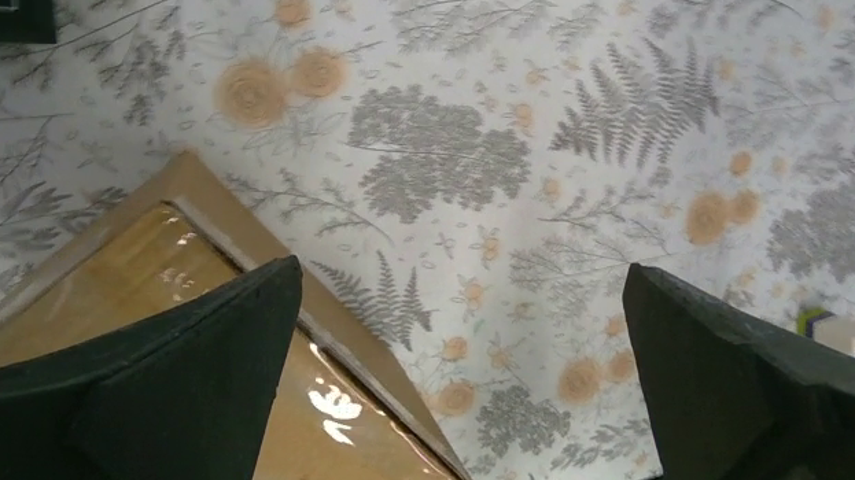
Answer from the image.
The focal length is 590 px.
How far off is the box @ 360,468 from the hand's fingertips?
133 millimeters
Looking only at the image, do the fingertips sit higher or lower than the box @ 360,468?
higher
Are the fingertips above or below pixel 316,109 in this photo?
below
